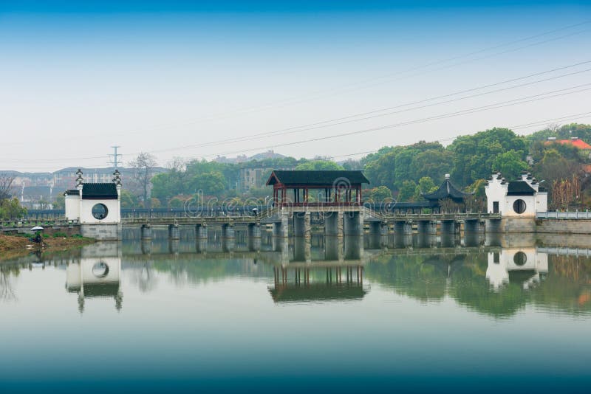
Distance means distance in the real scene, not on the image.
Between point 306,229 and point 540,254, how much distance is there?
26882 millimetres

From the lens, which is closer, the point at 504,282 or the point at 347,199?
the point at 504,282

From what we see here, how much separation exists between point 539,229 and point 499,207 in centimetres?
511

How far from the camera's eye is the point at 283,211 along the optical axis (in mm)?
66812

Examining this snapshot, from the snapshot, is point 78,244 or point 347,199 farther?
point 347,199

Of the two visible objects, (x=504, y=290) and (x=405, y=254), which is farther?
(x=405, y=254)

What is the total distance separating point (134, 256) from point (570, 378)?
3925 centimetres

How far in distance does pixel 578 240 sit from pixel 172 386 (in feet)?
178

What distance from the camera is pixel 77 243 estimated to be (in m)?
58.0

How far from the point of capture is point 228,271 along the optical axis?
4031 cm

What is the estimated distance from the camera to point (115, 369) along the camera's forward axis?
17781 mm

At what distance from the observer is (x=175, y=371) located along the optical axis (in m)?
17.5

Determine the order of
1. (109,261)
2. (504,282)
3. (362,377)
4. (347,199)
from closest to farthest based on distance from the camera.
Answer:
(362,377) → (504,282) → (109,261) → (347,199)

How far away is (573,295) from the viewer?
95.3 ft

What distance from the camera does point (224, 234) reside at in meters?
70.9

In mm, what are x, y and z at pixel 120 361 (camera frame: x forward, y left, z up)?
(18516, 4946, -4653)

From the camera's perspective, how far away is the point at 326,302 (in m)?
28.1

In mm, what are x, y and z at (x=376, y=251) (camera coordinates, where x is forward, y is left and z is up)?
(54594, -6752, -4532)

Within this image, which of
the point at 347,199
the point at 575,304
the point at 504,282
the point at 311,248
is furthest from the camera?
the point at 347,199

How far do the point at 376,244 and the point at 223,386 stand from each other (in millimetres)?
46751

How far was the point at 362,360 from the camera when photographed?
18.4 meters

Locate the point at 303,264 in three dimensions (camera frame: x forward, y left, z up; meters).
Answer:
(43.88, -0.57, -4.53)

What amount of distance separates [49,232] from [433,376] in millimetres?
49037
